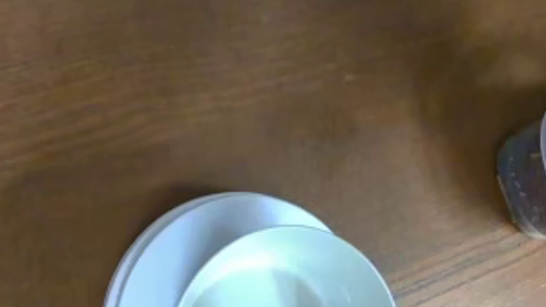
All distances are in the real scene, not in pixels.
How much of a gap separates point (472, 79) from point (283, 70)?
159mm

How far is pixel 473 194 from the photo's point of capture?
438mm

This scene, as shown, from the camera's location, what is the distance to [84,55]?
347mm

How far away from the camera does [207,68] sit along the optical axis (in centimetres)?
37.6

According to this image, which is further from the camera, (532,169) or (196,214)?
(532,169)

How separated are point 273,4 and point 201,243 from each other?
0.591ft

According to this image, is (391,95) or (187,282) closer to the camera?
(187,282)

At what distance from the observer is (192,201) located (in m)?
0.328

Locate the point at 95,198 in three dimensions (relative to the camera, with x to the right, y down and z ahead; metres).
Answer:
(-0.098, 0.025, 0.331)

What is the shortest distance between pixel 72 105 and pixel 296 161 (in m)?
0.140

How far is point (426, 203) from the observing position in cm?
41.9

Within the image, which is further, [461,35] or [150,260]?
[461,35]

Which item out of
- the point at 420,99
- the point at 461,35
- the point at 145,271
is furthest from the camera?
the point at 461,35

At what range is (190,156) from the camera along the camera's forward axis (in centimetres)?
35.8

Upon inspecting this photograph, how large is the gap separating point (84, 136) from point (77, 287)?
0.276 ft

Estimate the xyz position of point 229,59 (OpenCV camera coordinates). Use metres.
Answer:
(-0.027, -0.059, 0.383)

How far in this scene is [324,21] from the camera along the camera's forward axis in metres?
0.418

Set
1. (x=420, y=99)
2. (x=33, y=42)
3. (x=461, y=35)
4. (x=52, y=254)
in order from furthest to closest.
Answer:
(x=461, y=35), (x=420, y=99), (x=33, y=42), (x=52, y=254)

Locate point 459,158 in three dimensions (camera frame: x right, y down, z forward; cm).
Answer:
(13.9, 0.4, 43.9)

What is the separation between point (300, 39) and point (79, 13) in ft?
0.465

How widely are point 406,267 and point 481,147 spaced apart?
117 millimetres

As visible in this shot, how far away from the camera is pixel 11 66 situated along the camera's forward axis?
330 mm

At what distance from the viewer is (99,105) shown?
1.128 feet
